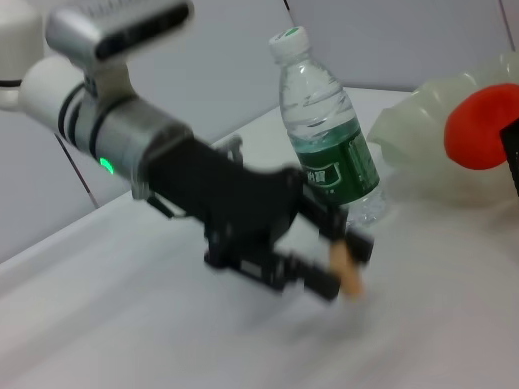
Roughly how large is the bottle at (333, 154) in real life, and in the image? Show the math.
Real size ~ 17.9 cm
Opposite edges: (286, 31), (359, 223)
Size in pixels = sqrt((359 - 286)**2 + (223 - 31)**2) = 205 px
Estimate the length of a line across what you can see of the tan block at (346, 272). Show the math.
Real size ~ 3.6 cm
Opposite edges: (331, 243), (358, 294)
Size in pixels = sqrt((358 - 331)**2 + (294 - 243)**2) = 58 px
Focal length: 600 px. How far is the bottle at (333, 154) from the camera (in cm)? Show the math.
Distance from the camera = focal length * real size / size in pixels = 600 * 17.9 / 205 = 52.4 cm
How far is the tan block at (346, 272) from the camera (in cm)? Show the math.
Distance from the camera = focal length * real size / size in pixels = 600 * 3.6 / 58 = 37.2 cm
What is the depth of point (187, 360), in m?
0.464
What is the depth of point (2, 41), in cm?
47.1
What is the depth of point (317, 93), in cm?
48.9
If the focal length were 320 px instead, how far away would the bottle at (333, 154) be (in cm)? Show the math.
Distance from the camera = focal length * real size / size in pixels = 320 * 17.9 / 205 = 27.9 cm
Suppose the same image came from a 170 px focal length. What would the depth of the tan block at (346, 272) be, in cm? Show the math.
Distance from the camera = focal length * real size / size in pixels = 170 * 3.6 / 58 = 10.6 cm
